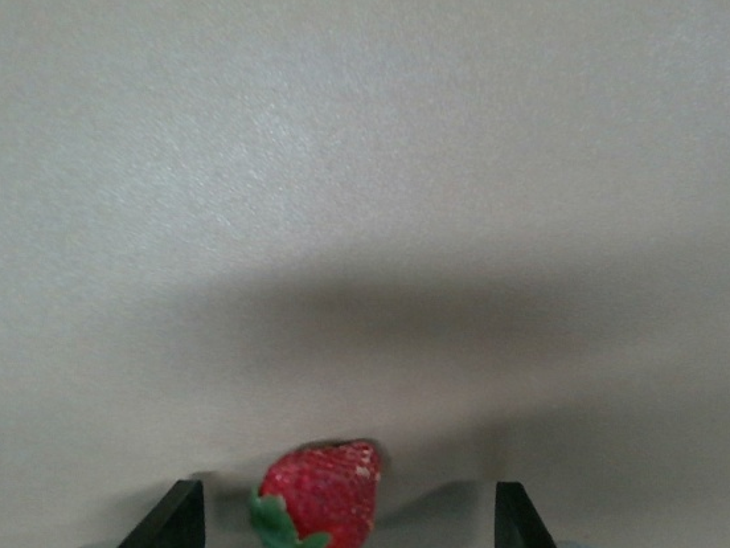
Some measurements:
Distance from the claw tips to the small strawberry is estimated at 1.3 inches.
